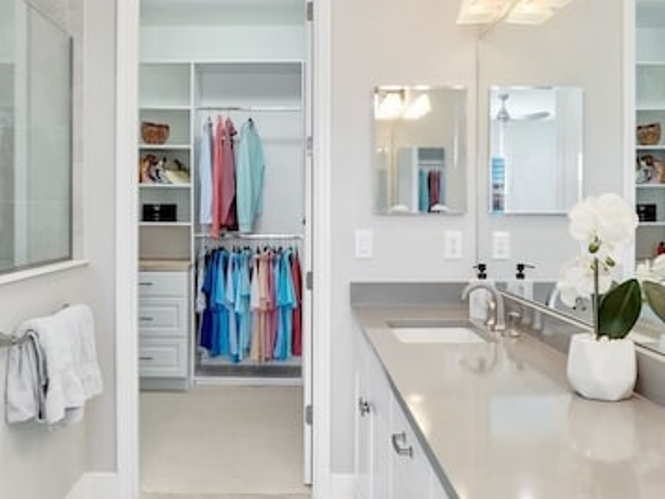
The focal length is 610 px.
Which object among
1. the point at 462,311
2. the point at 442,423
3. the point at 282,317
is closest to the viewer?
the point at 442,423

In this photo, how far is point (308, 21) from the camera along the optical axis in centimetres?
276

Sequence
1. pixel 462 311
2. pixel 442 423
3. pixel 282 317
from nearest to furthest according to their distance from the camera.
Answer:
pixel 442 423, pixel 462 311, pixel 282 317

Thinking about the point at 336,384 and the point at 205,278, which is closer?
the point at 336,384

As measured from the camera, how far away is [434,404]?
4.57 feet

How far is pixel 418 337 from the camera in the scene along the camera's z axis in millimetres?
2384

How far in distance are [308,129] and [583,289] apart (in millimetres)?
1542

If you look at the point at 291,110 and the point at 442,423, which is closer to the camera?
the point at 442,423

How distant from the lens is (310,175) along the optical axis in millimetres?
2753

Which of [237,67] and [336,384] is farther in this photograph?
[237,67]

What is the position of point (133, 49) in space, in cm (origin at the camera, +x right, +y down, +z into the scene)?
(-88, -89, 258)

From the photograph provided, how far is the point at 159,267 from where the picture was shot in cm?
433

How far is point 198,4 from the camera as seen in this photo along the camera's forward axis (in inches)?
167

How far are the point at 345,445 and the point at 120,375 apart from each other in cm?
105

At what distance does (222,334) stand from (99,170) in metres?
2.26

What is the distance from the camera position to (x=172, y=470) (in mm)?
3063

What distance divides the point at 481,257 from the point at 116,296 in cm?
161

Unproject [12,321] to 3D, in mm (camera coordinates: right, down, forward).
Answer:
(-1078, 241, 1978)

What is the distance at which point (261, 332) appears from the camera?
15.3ft

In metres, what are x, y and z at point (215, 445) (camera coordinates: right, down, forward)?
(-0.66, 1.08, 3.40)

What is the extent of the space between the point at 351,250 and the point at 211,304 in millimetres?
2174

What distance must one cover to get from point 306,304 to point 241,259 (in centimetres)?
194

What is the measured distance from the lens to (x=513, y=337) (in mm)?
2143
